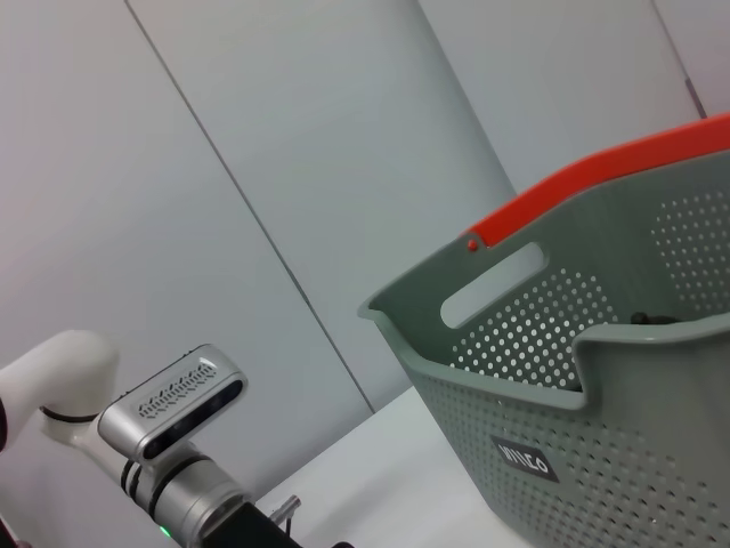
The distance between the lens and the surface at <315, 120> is 88.0 cm.
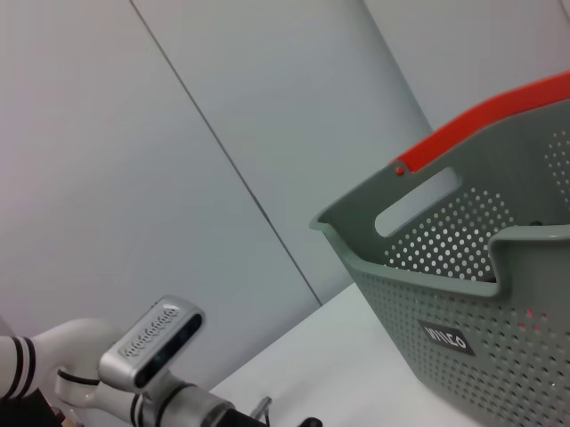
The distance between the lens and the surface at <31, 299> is 78.6 cm.
